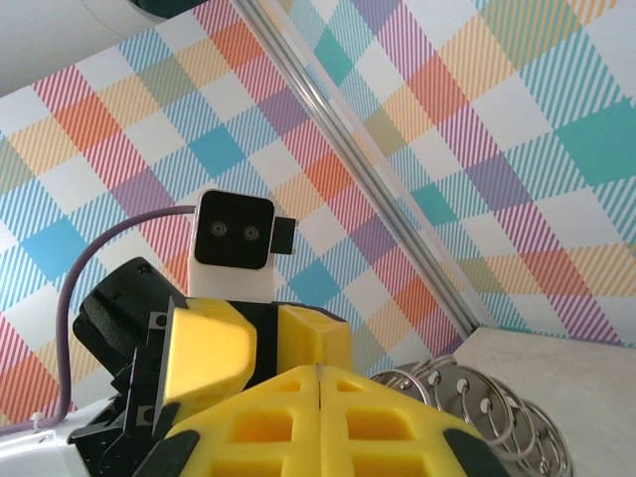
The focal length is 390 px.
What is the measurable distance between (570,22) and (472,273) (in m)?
0.508

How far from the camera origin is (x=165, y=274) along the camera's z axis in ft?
2.473

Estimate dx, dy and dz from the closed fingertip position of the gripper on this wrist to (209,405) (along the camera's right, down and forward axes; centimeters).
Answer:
(-3.5, 1.9, 3.3)

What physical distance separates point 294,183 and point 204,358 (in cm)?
73.7

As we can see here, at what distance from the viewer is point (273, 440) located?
7.2cm

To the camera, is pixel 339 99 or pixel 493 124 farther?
pixel 339 99

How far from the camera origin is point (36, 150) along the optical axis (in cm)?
71.2

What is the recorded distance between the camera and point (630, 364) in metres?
0.544

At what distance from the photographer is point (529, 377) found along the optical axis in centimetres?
63.9

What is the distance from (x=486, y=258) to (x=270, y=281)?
0.634 meters

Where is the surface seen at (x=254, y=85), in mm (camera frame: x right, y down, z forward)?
(-127, -335, 847)

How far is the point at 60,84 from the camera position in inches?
28.92

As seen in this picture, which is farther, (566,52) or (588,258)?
(588,258)

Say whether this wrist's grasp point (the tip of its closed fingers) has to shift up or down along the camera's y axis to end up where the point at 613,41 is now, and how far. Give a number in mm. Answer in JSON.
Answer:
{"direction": "up", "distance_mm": 233}

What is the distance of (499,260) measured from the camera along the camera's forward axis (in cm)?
72.2

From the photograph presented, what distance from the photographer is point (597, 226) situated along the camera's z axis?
1.702 ft

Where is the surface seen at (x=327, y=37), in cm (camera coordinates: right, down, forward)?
(2.7, -38.2, 73.1)

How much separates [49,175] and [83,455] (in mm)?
614

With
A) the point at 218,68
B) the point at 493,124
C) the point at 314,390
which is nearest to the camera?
the point at 314,390

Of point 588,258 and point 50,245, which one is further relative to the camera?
point 50,245

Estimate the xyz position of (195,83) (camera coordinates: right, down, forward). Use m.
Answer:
(-0.246, -0.325, 0.810)

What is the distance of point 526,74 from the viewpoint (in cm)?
47.5

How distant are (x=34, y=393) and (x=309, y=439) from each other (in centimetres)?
81.0

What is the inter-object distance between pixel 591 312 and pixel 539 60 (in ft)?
1.330

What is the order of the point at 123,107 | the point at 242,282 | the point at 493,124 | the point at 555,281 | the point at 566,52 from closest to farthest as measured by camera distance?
1. the point at 242,282
2. the point at 566,52
3. the point at 493,124
4. the point at 555,281
5. the point at 123,107

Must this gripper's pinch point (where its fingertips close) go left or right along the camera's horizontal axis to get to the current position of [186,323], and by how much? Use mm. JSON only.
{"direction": "left", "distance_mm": 46}

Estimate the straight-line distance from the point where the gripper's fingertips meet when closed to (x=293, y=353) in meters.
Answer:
0.076
